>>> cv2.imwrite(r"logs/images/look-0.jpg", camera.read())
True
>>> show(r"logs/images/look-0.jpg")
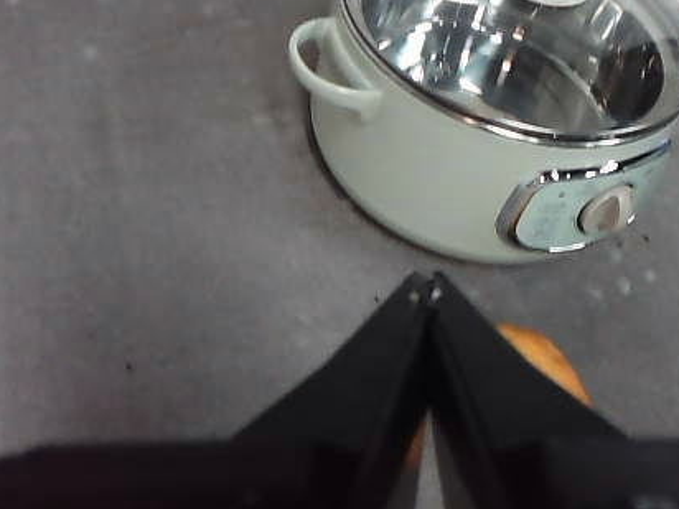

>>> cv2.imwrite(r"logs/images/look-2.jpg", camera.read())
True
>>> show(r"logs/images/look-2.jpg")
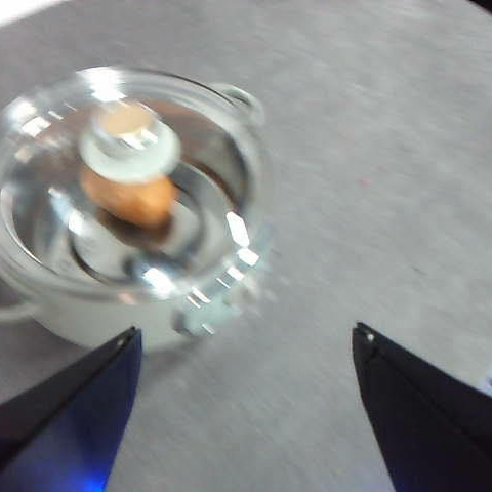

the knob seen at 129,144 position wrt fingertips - Left 0.088 meters, up 0.022 meters and forward 0.238 meters
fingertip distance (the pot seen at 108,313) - 0.258 meters
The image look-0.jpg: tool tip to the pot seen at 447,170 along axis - 0.278 meters
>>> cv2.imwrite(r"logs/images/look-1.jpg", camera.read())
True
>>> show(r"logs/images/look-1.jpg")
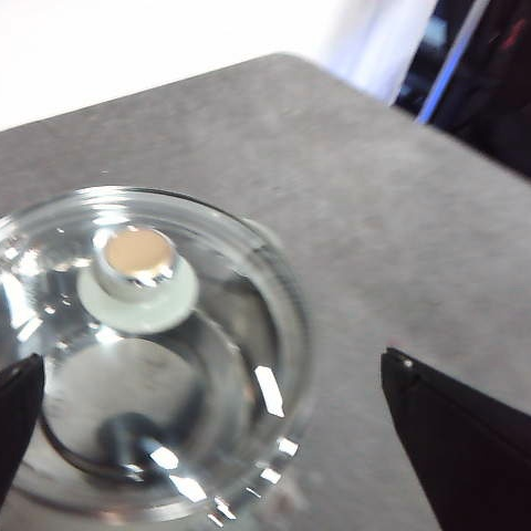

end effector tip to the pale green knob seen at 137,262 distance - 0.168 meters
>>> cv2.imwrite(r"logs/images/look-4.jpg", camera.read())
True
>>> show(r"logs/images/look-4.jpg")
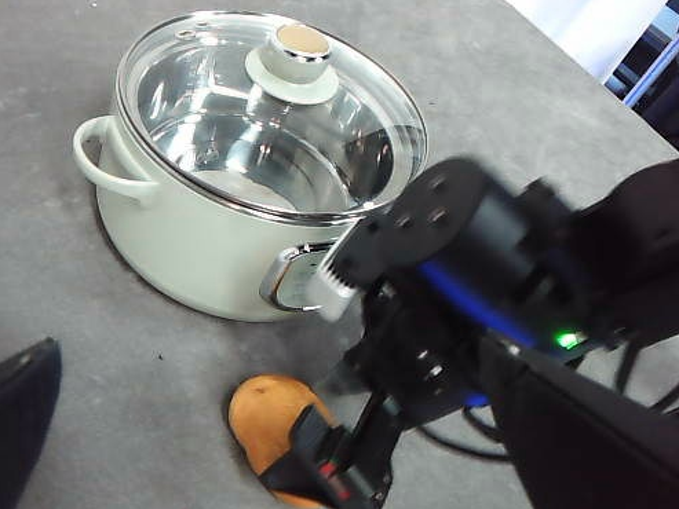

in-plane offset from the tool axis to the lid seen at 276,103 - Right 0.003 meters and up 0.000 meters
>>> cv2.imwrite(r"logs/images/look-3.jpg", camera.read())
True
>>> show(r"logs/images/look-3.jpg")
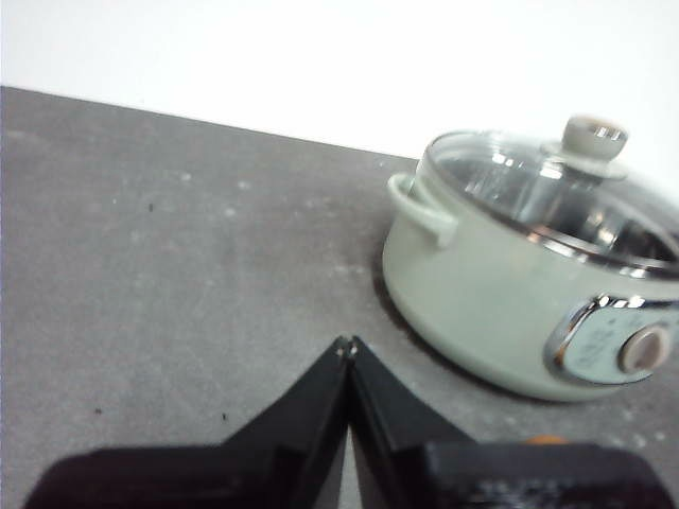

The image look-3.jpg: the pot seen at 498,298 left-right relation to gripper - Right
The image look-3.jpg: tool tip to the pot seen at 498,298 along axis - 0.187 meters
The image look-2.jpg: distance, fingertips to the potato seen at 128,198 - 0.320 meters
